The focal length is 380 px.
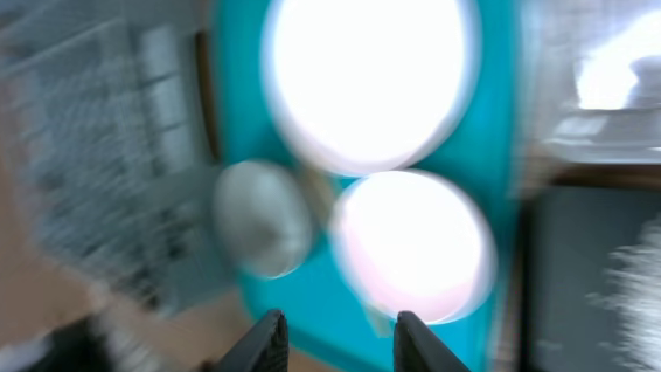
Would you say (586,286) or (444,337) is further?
(444,337)

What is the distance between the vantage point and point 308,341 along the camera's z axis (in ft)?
1.43

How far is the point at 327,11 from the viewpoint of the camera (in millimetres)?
326

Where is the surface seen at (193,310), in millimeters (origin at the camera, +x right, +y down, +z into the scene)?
(-219, 199, 605)

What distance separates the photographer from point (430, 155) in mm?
300

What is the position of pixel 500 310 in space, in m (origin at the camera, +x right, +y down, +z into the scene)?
(0.132, 0.097, 0.290)

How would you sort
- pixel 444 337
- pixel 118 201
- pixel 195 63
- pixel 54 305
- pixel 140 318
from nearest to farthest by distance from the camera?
pixel 444 337, pixel 195 63, pixel 118 201, pixel 140 318, pixel 54 305

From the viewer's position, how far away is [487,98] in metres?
0.27

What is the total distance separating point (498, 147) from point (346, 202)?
0.392 feet

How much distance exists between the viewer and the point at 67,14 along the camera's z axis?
0.53 m

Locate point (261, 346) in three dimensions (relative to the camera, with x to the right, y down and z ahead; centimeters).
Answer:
(-1.3, 3.1, 7.2)

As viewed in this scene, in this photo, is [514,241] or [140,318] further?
[140,318]

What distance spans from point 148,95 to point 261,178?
145mm

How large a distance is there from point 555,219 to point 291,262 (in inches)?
9.10

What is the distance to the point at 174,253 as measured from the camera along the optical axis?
0.43m

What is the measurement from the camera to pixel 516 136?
0.849ft

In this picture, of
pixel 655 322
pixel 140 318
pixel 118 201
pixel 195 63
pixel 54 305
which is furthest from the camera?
pixel 54 305

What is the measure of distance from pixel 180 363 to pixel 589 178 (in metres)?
0.70

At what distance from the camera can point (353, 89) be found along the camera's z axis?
32.7cm

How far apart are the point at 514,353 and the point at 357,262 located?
142 millimetres

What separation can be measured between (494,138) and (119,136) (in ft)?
1.65

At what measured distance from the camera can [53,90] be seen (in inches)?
24.68

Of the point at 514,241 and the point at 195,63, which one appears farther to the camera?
the point at 195,63
